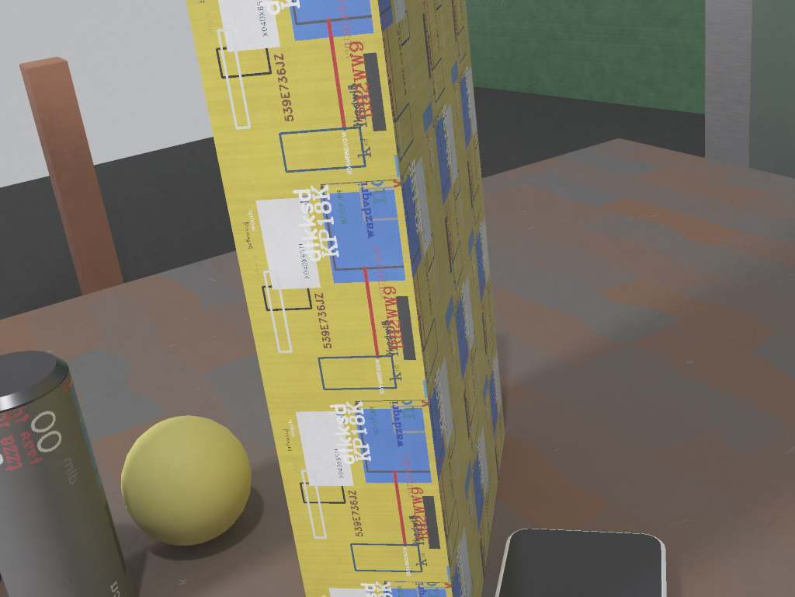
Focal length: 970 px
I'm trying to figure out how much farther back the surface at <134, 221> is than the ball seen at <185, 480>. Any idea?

By about 330.2 centimetres.

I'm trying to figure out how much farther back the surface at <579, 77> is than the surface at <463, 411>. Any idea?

By about 428.9 centimetres.

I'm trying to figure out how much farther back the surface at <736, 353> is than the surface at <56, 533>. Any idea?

By about 20.8 centimetres.

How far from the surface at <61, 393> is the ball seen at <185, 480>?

Roughly 9.0 centimetres.

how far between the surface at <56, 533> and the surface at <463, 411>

roughly 18.4 centimetres

